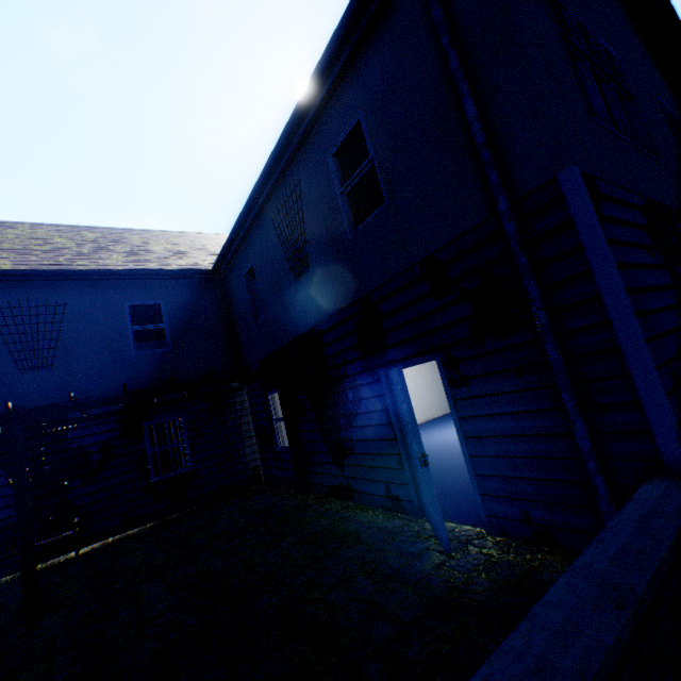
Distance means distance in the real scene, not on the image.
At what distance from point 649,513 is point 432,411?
13319mm

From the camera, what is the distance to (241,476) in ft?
33.8

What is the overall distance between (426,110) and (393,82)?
80 cm

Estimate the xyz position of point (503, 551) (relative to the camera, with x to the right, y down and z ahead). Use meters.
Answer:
(1.77, 2.29, 3.69)

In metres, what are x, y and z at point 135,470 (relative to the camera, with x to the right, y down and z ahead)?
(-5.39, 3.43, 8.96)

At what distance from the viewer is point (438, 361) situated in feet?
14.5

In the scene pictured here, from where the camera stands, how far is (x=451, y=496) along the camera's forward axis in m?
5.59

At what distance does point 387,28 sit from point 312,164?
231 centimetres

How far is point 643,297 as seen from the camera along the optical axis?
314cm

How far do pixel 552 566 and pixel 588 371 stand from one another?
1.89 metres

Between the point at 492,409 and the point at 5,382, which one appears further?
the point at 5,382

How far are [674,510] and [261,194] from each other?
26.2ft

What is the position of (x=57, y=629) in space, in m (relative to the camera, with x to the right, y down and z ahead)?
(-3.67, 3.75, 4.42)

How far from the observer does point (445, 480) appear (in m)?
6.45

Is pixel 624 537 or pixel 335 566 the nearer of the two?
pixel 624 537

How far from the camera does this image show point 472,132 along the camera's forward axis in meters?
3.57

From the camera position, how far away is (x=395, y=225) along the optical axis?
4789mm

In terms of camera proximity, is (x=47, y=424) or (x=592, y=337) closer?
(x=592, y=337)

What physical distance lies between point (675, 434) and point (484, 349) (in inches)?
66.5

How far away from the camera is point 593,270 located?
2.94 metres

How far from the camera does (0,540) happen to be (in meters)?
7.39

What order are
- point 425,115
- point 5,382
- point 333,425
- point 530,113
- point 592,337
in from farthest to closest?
point 5,382
point 333,425
point 425,115
point 530,113
point 592,337

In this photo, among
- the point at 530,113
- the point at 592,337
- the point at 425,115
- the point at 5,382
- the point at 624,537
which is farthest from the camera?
the point at 5,382
